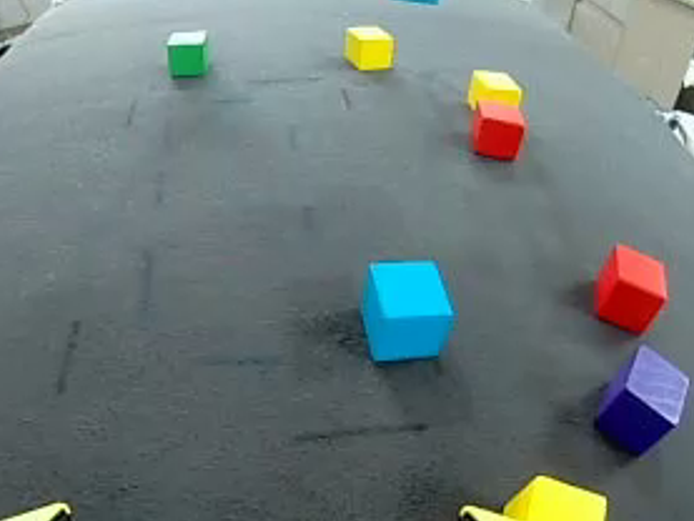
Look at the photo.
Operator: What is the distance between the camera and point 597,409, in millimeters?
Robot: 219 mm
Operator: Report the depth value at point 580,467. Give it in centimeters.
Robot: 19.7 cm
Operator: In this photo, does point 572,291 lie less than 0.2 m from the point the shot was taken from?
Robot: No
